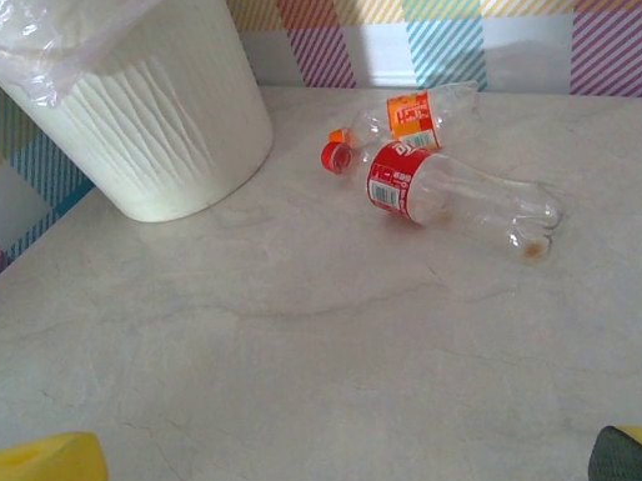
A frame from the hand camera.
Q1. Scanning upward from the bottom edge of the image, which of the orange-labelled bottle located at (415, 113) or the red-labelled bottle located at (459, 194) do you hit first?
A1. the red-labelled bottle

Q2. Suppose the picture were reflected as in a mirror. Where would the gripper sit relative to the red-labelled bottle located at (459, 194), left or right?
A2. right

